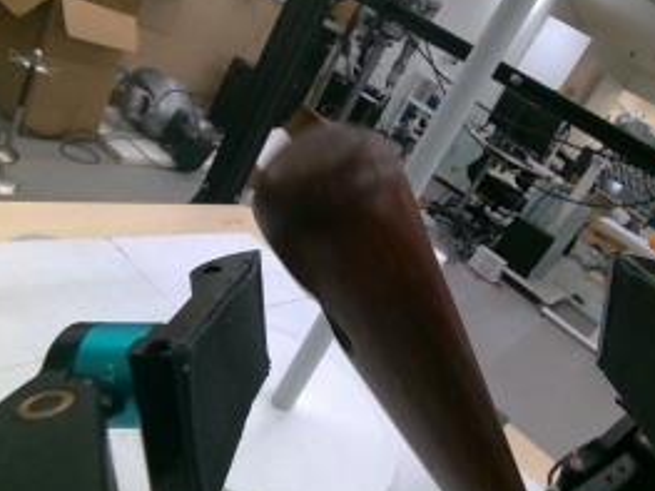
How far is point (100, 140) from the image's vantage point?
2.309 m

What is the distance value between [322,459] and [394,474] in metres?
0.075

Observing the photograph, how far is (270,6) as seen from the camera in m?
3.400

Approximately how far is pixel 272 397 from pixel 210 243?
246mm

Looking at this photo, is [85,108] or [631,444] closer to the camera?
[631,444]

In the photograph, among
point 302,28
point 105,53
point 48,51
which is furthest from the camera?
point 105,53

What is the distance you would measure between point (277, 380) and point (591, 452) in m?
0.266

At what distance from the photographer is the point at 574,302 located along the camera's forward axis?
3.828 metres

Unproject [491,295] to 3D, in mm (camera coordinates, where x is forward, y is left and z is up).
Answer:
(3196, -1002, -302)

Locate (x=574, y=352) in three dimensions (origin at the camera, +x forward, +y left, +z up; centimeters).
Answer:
(300.2, -143.8, -62.4)

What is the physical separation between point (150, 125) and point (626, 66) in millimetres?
4137

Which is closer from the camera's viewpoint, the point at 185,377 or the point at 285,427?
the point at 185,377

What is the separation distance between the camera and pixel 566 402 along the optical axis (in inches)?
92.76

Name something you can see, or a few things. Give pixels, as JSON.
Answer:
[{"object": "wooden handle", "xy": [389, 340]}]

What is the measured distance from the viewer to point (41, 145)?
6.759 feet

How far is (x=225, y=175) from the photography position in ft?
4.944

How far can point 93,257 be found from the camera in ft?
1.616

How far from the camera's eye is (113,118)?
8.269 feet
